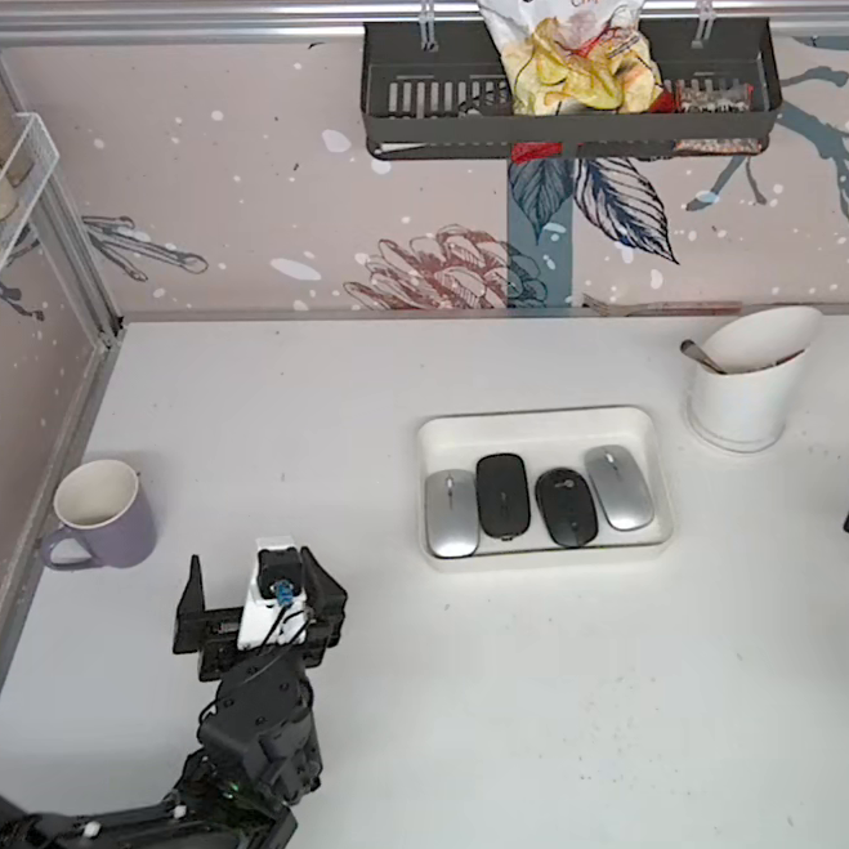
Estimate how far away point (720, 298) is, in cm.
124.9
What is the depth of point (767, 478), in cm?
108.0
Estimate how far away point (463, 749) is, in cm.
87.1
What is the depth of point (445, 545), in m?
1.01
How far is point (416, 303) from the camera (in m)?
1.26
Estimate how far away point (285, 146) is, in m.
1.09
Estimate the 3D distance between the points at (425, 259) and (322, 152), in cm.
20.0
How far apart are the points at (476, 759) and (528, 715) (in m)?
0.07
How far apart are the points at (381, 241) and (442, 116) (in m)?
0.29
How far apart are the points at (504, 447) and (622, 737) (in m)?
0.35
